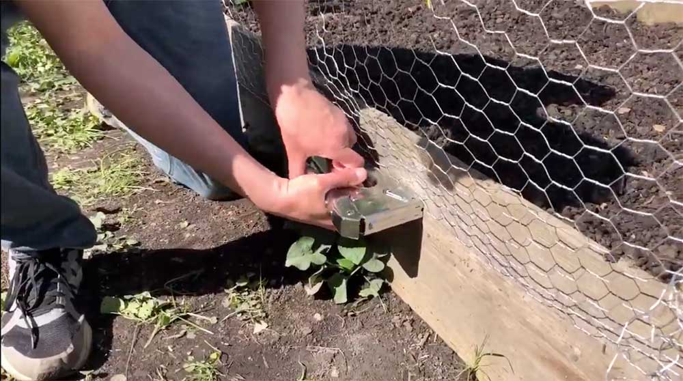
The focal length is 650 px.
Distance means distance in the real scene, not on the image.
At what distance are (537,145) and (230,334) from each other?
74 cm

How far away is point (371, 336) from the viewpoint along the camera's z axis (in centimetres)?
116

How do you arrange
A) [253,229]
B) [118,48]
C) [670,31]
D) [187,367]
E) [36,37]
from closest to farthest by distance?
[118,48]
[187,367]
[253,229]
[670,31]
[36,37]

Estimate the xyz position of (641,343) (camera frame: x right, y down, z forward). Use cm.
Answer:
(37, 19, 80)

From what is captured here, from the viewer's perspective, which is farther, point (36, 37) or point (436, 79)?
point (36, 37)

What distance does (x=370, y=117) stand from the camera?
47.9 inches

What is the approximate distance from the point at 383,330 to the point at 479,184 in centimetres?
32

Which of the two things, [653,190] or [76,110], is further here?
[76,110]

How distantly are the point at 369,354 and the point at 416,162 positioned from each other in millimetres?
347

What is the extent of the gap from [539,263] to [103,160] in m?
1.16

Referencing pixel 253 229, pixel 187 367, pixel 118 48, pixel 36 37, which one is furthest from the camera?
pixel 36 37

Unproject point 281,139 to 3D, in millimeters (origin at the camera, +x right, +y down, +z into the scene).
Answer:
(-130, -110, 1400)

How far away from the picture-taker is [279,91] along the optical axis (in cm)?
100

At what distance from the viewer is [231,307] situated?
1.22 metres

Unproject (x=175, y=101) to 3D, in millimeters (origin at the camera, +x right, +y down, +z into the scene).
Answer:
(-224, -121, 878)

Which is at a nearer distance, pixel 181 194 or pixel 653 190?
pixel 653 190

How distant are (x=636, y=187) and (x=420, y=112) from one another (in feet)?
1.53

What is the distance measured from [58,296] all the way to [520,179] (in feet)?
2.90

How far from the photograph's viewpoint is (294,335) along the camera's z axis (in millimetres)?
1164

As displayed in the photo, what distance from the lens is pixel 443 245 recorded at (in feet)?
3.51

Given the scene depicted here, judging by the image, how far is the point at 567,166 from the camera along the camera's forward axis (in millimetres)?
1322

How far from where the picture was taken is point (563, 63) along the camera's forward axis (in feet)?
5.48

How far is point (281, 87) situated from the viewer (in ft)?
3.27
